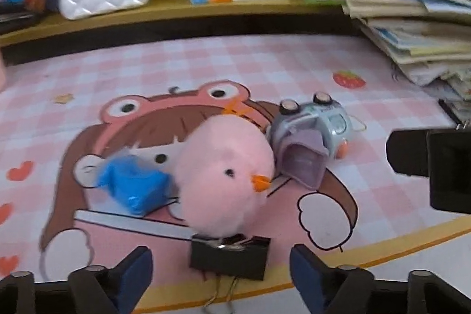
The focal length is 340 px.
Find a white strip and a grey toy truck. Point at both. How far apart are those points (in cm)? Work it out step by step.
White strip: at (130, 223), depth: about 20.7 cm
Grey toy truck: at (313, 139), depth: about 21.3 cm
Gap in the image plane: about 12.7 cm
Depth gap = 21.3 - 20.7 = 0.6 cm
Straight-line distance = sqrt(gap in the image plane^2 + depth gap^2) = sqrt(12.7^2 + 0.6^2) = 12.7 cm
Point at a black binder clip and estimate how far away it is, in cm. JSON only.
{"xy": [230, 258], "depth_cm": 17.1}
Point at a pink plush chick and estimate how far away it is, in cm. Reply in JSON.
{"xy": [225, 174], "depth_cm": 17.1}
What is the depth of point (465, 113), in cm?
30.3
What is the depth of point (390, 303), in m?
0.082
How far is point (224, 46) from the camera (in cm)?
41.0
